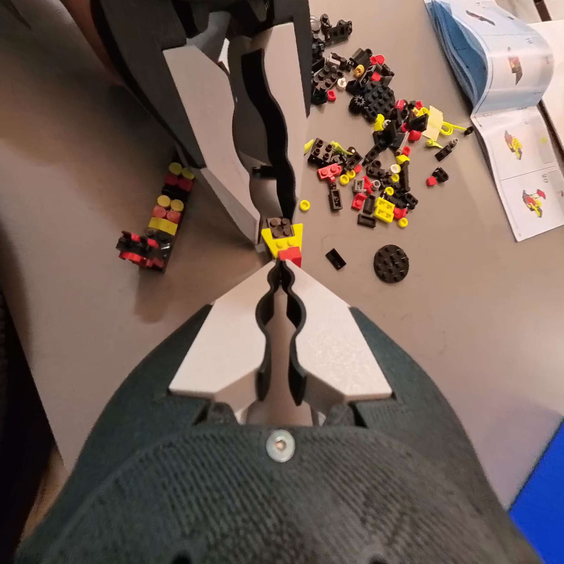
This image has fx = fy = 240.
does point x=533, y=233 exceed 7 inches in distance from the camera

Yes.

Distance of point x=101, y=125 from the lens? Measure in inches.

6.2 inches.

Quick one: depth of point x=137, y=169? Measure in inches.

6.3 inches.

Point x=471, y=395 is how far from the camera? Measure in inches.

7.9 inches.

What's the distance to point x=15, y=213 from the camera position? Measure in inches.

5.5 inches.

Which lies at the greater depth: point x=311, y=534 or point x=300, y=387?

Point x=300, y=387.

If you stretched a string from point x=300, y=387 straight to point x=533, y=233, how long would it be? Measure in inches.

12.3 inches.

